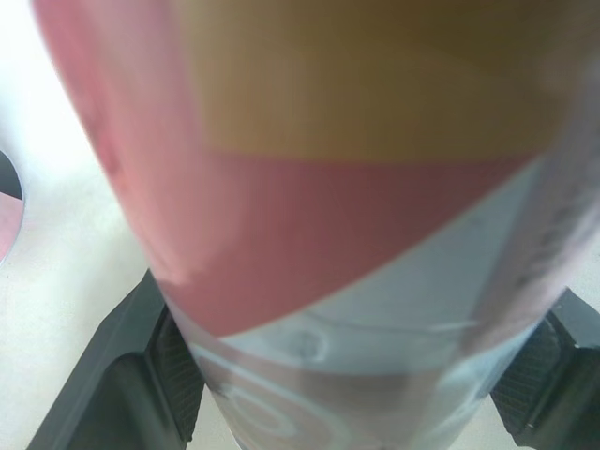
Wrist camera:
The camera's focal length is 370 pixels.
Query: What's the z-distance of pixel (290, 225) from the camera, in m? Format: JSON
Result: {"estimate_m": 0.050}
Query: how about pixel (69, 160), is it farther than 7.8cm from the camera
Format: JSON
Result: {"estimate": true}
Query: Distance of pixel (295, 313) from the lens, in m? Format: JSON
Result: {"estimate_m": 0.057}
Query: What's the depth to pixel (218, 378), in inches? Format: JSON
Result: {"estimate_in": 2.6}
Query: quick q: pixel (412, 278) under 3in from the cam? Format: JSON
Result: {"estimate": true}
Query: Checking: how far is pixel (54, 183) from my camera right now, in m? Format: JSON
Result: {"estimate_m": 0.145}
